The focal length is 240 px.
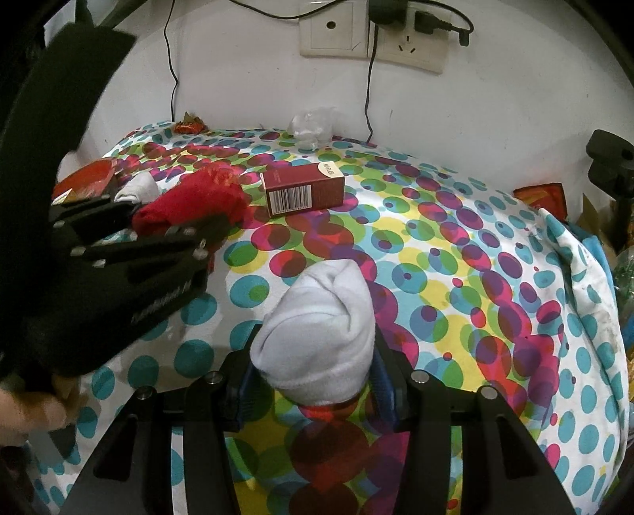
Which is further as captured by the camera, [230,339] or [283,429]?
[230,339]

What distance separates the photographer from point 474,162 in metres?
0.205

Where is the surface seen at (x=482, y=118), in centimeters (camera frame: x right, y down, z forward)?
(16.7, -15.2, 16.6)

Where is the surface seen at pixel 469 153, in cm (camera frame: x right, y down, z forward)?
(16.5, -12.5, 20.1)

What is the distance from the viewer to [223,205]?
0.451 ft

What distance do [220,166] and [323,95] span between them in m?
0.140

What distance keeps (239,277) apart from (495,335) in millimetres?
153

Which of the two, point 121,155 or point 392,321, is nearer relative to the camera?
point 392,321

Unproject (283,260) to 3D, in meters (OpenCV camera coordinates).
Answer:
(-0.019, -0.006, 0.144)

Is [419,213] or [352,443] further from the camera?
[419,213]

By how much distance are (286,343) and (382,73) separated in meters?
0.257

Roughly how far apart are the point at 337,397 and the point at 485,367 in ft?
0.273

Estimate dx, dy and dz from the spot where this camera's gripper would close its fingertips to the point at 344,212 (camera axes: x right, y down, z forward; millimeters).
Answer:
(20, -78, 42)

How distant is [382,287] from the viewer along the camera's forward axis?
0.131 m

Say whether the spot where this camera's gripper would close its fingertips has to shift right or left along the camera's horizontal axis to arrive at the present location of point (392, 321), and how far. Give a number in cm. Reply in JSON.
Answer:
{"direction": "right", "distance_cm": 3.8}

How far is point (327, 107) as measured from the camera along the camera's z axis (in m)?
0.233

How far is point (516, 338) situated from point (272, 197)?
181mm

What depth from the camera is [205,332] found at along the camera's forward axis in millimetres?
115

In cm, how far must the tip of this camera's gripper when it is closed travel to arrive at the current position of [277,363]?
6.0

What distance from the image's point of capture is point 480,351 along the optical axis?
0.103m

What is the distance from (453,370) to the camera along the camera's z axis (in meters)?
0.099

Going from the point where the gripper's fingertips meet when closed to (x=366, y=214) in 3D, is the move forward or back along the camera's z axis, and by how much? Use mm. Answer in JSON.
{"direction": "forward", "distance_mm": 41}

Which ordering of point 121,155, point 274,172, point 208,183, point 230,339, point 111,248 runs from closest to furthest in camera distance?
point 111,248, point 230,339, point 208,183, point 274,172, point 121,155

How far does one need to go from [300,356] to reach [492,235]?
0.180 metres

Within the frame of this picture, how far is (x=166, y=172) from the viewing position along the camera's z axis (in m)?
0.228

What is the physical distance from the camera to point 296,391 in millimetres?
73

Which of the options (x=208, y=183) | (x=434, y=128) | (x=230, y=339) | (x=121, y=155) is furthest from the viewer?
(x=121, y=155)
